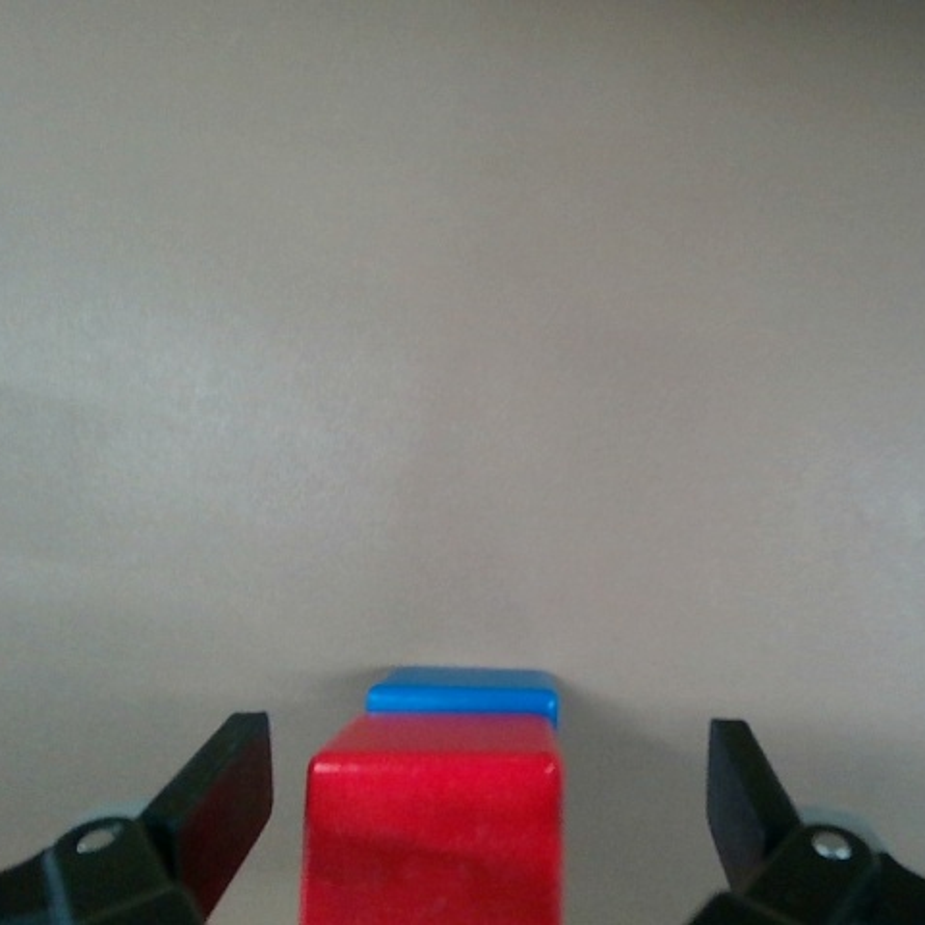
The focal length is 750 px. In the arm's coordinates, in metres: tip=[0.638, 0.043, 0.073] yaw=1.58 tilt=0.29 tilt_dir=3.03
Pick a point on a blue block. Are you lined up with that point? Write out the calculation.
Blue block: pixel (465, 694)
Going straight down, the gripper lands at: (497, 737)
Error right in the image ≈ -0.009 m
Error up in the image ≈ 0.005 m
Image right, in the arm's axes = (cos(yaw), sin(yaw)) = (cos(1.58), sin(1.58)) = (-0.009, 1.000)
Image up, in the arm's axes = (-sin(yaw), cos(yaw)) = (-1.000, -0.009)
Move = error right × image right + error up × image up = -0.009 × (-0.009, 1.000) + 0.005 × (-1.000, -0.009) = (-0.005, -0.009) m
Goal = tip + move = (0.638, 0.043) + (-0.005, -0.009) = (0.633, 0.034) m
Length of the move = √((-0.005)² + (-0.009)²) = 0.010 m
Lined up (within 0.02 m)? 0.010 < 0.02, so yes
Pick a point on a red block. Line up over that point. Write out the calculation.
Red block: pixel (438, 829)
Going straight down, the gripper lands at: (497, 737)
Error right in the image ≈ -0.011 m
Error up in the image ≈ -0.014 m
Image right, in the arm's axes = (cos(yaw), sin(yaw)) = (cos(1.58), sin(1.58)) = (-0.009, 1.000)
Image up, in the arm's axes = (-sin(yaw), cos(yaw)) = (-1.000, -0.009)
Move = error right × image right + error up × image up = -0.011 × (-0.009, 1.000) + (-0.014) × (-1.000, -0.009) = (0.014, -0.011) m
Goal = tip + move = (0.638, 0.043) + (0.014, -0.011) = (0.652, 0.032) m
Length of the move = √(0.014² + (-0.011)²) = 0.018 m
Lined up before the move (within 0.02 m)? 0.018 < 0.02, so yes
